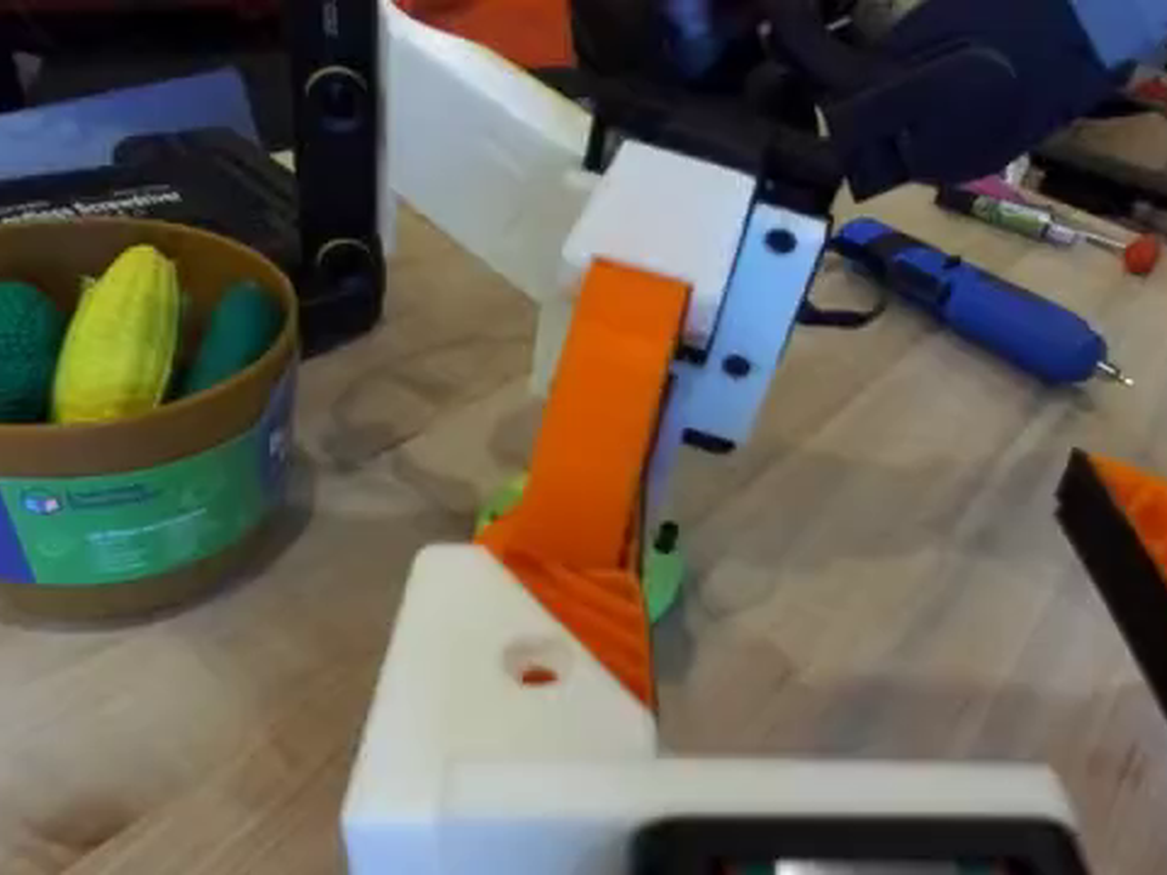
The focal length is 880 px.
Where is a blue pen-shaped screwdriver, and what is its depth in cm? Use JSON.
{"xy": [990, 312], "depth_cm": 58.7}
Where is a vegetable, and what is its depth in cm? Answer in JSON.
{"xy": [120, 339], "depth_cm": 30.0}
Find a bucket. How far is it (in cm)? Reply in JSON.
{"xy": [93, 521], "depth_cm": 28.1}
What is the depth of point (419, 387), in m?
0.462
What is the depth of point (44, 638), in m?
0.312
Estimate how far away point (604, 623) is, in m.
0.110
